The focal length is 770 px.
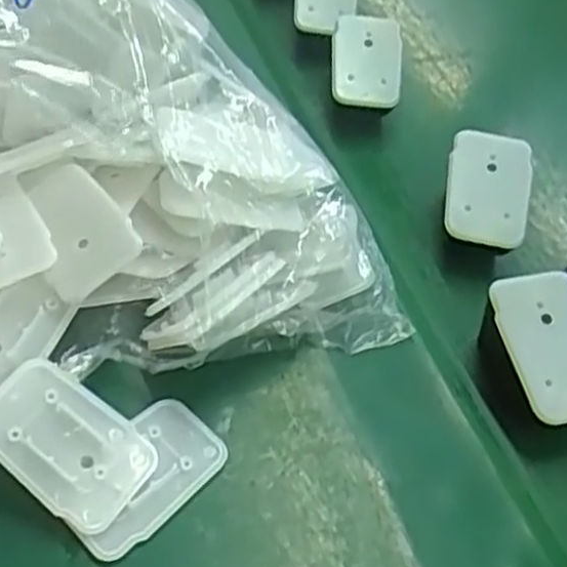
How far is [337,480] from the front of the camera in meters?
0.322

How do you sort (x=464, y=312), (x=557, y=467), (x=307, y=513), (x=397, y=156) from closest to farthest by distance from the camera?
(x=307, y=513) → (x=557, y=467) → (x=464, y=312) → (x=397, y=156)

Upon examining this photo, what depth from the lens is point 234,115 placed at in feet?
1.207

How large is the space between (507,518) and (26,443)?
19.5 centimetres

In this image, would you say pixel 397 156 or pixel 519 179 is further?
pixel 397 156

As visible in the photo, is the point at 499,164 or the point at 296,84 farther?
the point at 296,84

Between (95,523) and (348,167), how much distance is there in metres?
0.260

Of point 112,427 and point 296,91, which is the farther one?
point 296,91

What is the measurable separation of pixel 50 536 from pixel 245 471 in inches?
3.23

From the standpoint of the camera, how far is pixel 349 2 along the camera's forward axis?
502 mm

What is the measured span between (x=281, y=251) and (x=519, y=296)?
0.357 ft

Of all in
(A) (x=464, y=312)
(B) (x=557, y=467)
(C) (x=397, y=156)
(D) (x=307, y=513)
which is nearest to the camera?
(D) (x=307, y=513)

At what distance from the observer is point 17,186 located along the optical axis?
0.345 meters

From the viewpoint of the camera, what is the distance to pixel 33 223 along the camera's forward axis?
334 mm

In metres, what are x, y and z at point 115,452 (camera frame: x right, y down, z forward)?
(-0.069, 0.069, 0.313)

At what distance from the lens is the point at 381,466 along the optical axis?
329mm

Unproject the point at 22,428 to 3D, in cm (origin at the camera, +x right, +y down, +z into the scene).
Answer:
(-10.3, 5.7, 30.0)

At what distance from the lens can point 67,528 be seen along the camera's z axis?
0.299m

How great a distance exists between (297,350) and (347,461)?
0.059 m

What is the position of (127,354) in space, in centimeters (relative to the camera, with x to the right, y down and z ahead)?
(-6.9, 3.2, 34.1)

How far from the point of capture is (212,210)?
1.092ft

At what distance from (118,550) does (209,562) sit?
1.41 inches

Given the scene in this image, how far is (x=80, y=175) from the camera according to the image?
0.347 meters
